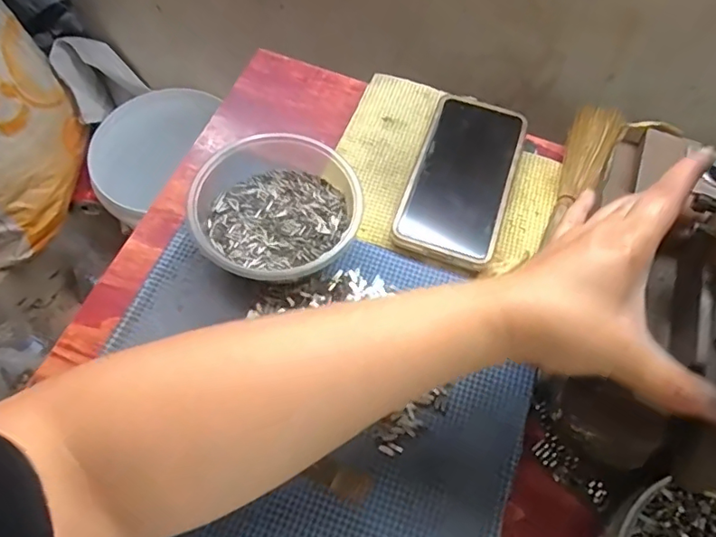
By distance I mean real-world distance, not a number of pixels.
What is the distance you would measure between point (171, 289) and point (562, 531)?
0.301m

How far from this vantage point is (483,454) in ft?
1.105

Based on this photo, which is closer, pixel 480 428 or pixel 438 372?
pixel 438 372

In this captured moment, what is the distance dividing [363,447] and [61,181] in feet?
2.663

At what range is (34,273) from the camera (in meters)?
0.997

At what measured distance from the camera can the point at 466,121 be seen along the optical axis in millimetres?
456

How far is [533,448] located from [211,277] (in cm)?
25.1

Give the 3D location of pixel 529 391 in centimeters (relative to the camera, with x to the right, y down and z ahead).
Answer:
(11.3, 8.1, 35.8)

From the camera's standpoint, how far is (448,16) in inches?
23.99

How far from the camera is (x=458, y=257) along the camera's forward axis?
0.393 m

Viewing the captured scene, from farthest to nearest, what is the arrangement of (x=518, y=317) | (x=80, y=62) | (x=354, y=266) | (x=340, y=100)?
(x=80, y=62), (x=340, y=100), (x=354, y=266), (x=518, y=317)

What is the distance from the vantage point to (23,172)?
863 mm

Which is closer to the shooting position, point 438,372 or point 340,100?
point 438,372

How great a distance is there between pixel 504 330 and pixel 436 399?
0.337 ft

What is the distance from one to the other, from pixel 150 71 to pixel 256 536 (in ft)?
3.578

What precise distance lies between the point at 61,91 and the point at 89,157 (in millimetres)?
111

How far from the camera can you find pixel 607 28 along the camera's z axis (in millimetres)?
519

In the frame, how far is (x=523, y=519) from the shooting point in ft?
1.081

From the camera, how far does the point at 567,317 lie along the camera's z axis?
0.863 feet

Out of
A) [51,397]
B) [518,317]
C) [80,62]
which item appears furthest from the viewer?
[80,62]

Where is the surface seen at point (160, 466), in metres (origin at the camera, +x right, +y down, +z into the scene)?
(-0.084, 0.084, 0.230)

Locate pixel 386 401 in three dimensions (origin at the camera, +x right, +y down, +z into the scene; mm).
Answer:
(14, 66, 267)

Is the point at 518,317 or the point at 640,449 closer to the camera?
the point at 518,317
